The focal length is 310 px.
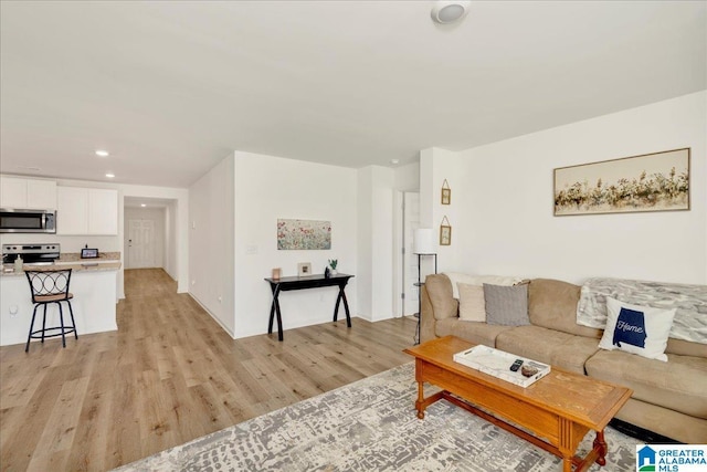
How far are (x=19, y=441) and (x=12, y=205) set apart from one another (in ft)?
16.8

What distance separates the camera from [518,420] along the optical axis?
73.7 inches

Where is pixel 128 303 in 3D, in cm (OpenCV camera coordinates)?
(-443, 133, 619)

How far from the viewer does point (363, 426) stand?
2.27 meters

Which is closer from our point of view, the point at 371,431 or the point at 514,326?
the point at 371,431

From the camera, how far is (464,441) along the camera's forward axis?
2119mm

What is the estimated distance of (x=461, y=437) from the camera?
85.1 inches

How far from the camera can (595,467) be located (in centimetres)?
188

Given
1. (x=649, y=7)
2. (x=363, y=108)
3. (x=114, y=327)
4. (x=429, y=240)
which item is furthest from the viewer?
(x=114, y=327)

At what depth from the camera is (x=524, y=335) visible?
2838 millimetres

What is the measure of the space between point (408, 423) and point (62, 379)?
10.6ft

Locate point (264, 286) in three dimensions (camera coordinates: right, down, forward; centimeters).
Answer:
(-126, 72, 445)

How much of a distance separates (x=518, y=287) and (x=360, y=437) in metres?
2.22

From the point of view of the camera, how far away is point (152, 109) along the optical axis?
2.82m

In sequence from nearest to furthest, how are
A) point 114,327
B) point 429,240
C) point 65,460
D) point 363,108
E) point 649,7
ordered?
point 649,7, point 65,460, point 363,108, point 429,240, point 114,327

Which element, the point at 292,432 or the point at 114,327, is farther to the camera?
the point at 114,327

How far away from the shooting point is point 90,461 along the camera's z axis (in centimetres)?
193

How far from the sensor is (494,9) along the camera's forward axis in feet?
5.28

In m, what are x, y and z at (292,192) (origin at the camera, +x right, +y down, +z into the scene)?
(-0.92, -0.65, 4.73)

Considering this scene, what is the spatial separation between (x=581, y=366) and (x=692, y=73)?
7.50 feet

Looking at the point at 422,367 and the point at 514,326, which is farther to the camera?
the point at 514,326

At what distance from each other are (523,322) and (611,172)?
1675mm

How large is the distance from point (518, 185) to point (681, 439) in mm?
2585
